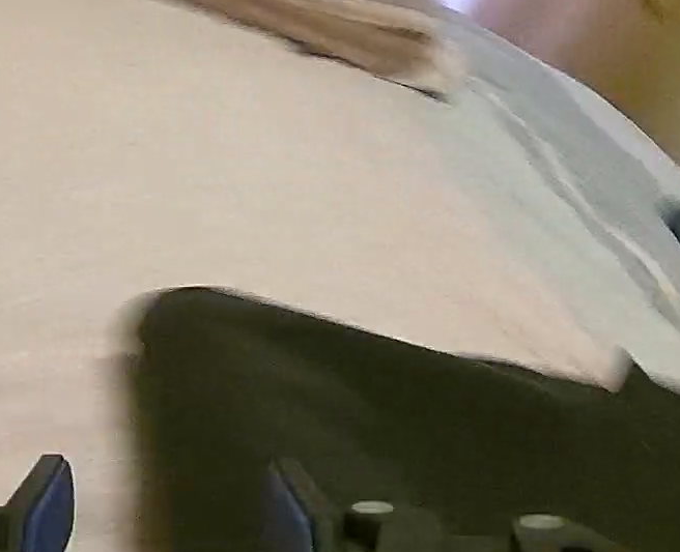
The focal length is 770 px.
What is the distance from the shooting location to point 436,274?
0.486 meters

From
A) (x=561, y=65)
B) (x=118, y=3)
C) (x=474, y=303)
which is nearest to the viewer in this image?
(x=474, y=303)

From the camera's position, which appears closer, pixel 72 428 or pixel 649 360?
pixel 72 428

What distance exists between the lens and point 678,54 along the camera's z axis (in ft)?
7.016

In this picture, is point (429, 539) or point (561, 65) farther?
point (561, 65)

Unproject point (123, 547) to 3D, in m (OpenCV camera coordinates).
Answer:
(-0.062, 0.080, 0.211)

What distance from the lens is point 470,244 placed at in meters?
0.559

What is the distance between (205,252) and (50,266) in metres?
0.089

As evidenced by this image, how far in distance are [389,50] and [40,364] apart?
63.9 centimetres

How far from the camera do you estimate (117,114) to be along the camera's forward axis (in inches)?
17.55

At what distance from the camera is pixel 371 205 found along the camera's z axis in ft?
1.719

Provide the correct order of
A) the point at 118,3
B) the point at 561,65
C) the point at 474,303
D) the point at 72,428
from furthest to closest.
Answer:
1. the point at 561,65
2. the point at 118,3
3. the point at 474,303
4. the point at 72,428

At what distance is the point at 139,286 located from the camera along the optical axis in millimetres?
324

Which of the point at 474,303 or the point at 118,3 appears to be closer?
the point at 474,303

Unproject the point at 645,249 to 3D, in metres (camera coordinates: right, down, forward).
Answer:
(0.348, -0.033, 0.828)

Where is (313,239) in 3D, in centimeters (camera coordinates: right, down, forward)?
(-1.5, -2.1, 44.2)

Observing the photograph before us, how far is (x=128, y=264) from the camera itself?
33.1 cm

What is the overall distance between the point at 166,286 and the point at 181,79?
25.9cm

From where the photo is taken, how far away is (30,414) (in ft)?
0.770

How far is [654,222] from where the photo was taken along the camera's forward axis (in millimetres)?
948

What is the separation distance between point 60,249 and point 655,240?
29.87 inches

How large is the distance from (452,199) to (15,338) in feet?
1.391

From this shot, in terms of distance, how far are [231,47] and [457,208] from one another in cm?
24.4
